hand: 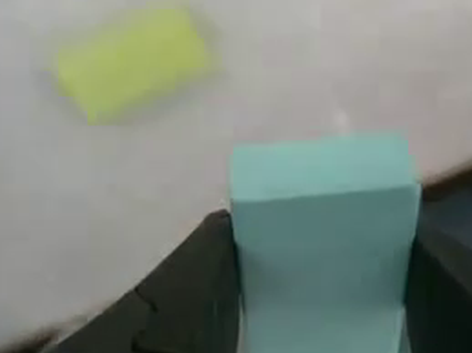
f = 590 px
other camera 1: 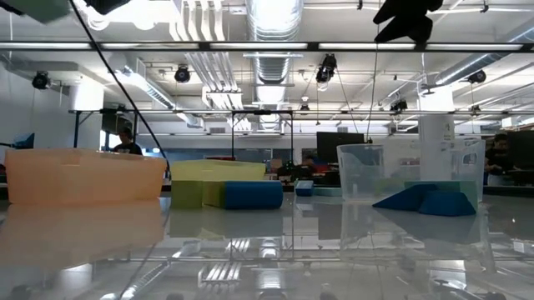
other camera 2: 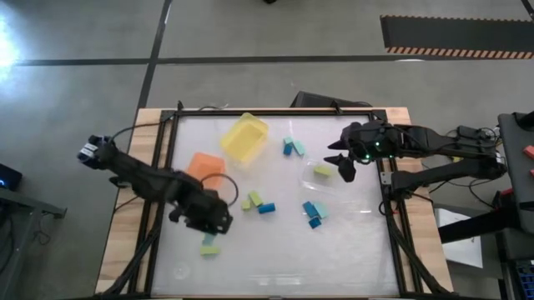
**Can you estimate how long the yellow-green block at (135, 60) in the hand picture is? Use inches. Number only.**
2.7

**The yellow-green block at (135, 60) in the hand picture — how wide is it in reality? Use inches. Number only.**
1.5

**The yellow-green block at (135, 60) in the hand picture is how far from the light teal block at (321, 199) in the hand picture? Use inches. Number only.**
7.2

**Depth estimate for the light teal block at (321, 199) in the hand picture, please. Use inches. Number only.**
3.5

